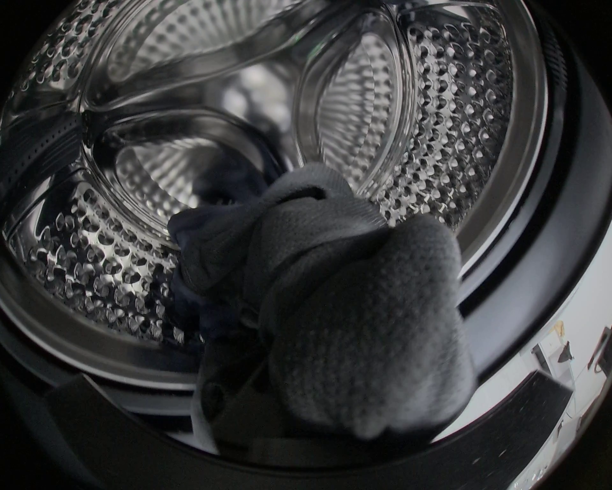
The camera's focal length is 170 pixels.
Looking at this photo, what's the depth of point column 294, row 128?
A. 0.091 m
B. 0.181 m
B.
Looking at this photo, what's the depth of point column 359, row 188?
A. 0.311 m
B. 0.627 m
A.
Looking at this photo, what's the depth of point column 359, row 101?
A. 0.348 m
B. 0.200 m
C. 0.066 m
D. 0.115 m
B.
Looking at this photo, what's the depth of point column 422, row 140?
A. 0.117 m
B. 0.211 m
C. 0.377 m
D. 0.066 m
B.
